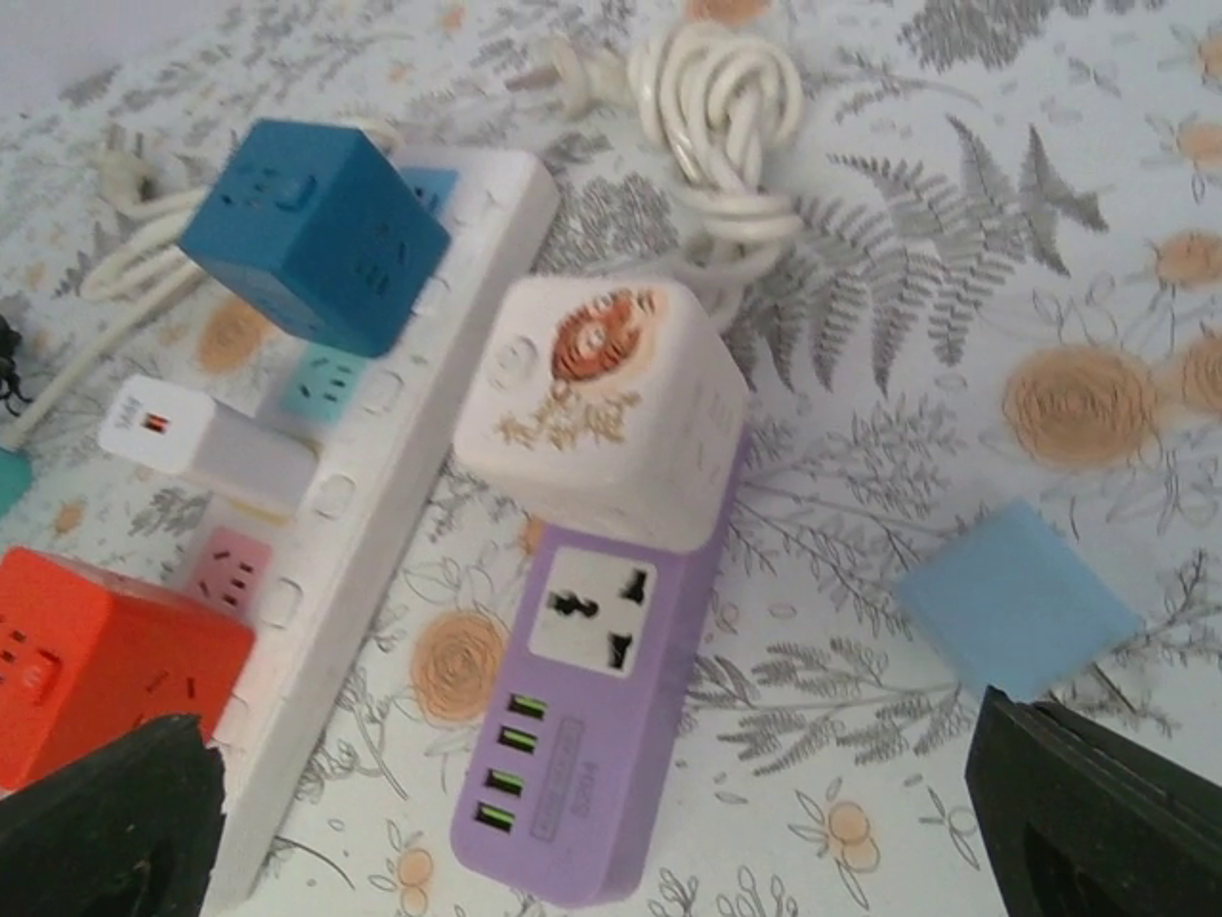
<question>With the photo rotated by one half turn, is the light blue block located at (1016,610) to the left or right of the purple power strip?</question>
<answer>left</answer>
<question>To widen the gap between the purple power strip and the light blue block located at (1016,610), which way in the picture should the purple power strip be slid, right or left?</question>
<answer>left</answer>
